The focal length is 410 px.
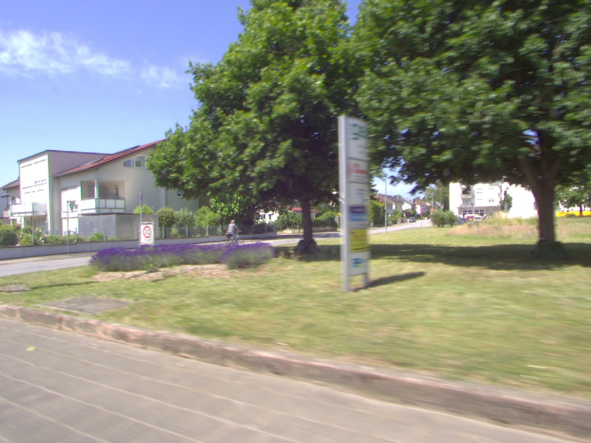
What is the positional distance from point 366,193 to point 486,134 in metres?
3.29

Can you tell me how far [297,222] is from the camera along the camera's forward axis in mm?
56414

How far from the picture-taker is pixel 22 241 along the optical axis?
22725mm

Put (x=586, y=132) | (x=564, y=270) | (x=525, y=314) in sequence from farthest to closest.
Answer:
(x=564, y=270) → (x=586, y=132) → (x=525, y=314)

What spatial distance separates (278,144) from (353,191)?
553 centimetres

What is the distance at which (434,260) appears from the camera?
12.1 meters

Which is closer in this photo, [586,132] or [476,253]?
[586,132]

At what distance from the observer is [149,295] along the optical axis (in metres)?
7.01

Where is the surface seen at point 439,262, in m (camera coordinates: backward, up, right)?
(-11.41, -1.09, 3.99)

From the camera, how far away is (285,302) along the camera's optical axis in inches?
244

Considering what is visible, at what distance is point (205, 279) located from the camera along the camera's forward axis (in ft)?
29.9

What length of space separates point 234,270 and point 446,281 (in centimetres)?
490

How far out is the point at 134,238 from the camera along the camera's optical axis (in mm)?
29278

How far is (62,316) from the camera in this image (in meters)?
5.86

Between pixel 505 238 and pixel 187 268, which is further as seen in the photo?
pixel 505 238

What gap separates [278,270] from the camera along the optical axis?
34.1ft

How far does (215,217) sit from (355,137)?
31.0 meters

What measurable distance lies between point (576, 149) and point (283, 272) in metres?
7.55

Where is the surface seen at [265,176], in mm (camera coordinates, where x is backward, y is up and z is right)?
(-12250, 1283, -872)

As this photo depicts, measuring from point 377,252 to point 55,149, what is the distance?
38857 millimetres

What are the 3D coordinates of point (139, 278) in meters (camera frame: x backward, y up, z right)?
(-9.24, -1.25, -3.52)

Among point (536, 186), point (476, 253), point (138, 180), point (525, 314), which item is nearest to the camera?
point (525, 314)

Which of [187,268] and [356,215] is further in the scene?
[187,268]
